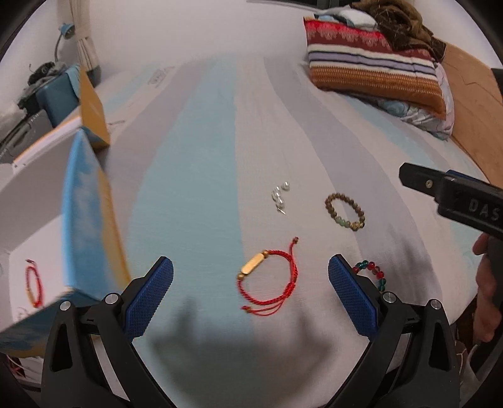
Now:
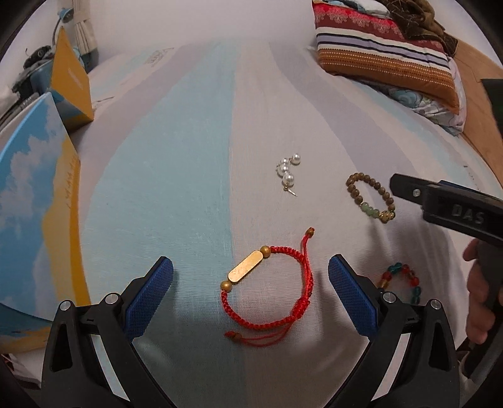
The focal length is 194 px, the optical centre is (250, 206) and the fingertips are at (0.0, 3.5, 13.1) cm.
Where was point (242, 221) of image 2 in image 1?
[248, 233]
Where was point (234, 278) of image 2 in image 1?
[245, 271]
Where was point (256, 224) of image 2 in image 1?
[258, 235]
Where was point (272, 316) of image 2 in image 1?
[272, 295]
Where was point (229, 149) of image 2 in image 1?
[236, 179]
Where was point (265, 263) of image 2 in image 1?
[265, 261]
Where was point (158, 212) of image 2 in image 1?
[187, 229]
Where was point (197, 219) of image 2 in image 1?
[217, 233]
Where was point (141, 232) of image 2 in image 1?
[175, 244]
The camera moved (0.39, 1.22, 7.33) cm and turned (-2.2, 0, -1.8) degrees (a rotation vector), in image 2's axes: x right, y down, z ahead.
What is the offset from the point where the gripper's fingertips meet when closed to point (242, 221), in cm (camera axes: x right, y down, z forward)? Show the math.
Match in image 1: (248, 233)
Lens distortion: small
Without the rotation = (248, 233) rotated by (2.2, 0, 1.8) degrees = (247, 225)
Disparity in x = 247 - 242 = 5 px, too small to triangulate
Estimated depth ~ 15.6 cm
Right of the camera = (x - centre x) * depth / focal length = (242 - 250) * 15.6 / 194 = -0.6 cm
Down from the camera = (y - centre y) * depth / focal length = (221 - 206) * 15.6 / 194 = 1.2 cm
From the fingertips = (right, down, depth) - fingertips = (-0.6, 1.2, 15.6) - (0.0, 3.5, 13.1) = (-0.6, -2.3, 2.5) cm
Between the fingers? no
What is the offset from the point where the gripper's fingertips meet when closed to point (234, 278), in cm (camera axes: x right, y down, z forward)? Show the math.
Match in image 1: (245, 271)
Lens distortion: small
Without the rotation = (245, 271) rotated by (2.2, 0, 1.8) degrees = (243, 263)
Disparity in y = 263 - 278 = -15 px
Pixels from centre = 263 - 206 = 57 px
Depth = (focal length * move down - pixels from centre * move ahead) / disparity = (194 * 1.22 - 57 * 7.33) / (-15) = (236.68 - 417.81) / (-15) = -181.13 / (-15) = 12.1 cm
Right of the camera ~ -1.0 cm
Down from the camera ~ 4.8 cm
From the fingertips = (right, down, depth) - fingertips = (-1.0, 4.8, 12.1) - (0.0, 3.5, 13.1) = (-1.0, 1.3, -1.0) cm
Between the fingers? yes
